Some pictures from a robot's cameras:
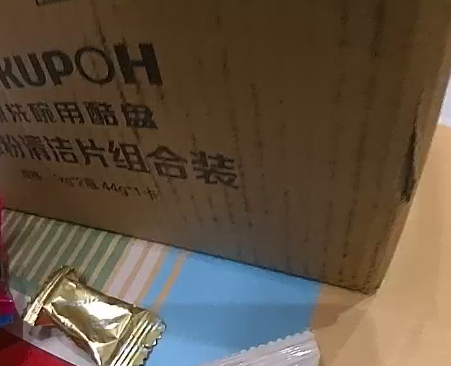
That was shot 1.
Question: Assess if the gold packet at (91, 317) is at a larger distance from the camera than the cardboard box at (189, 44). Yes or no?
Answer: yes

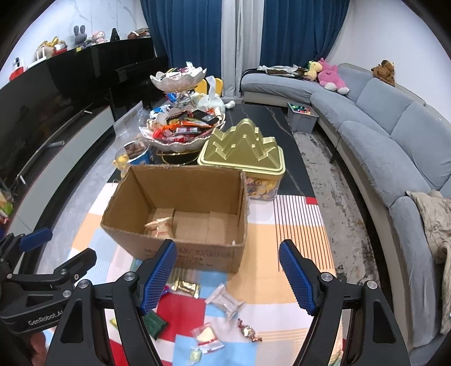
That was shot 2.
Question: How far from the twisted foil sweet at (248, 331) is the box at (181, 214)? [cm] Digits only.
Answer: 30.6

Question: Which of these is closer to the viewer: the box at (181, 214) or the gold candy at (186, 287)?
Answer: gold candy

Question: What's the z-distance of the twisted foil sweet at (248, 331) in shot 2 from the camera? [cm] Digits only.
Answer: 23.7

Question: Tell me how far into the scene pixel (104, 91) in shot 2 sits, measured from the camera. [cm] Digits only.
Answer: 117.8

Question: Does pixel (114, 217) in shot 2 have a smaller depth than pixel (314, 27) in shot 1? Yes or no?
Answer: no

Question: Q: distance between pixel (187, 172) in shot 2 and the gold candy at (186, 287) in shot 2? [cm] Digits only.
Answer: 22.5

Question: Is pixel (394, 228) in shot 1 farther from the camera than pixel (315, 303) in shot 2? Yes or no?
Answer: yes

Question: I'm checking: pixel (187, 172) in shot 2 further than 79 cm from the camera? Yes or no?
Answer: no

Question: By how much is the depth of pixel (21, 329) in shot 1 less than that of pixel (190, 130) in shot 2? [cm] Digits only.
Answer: 33.4

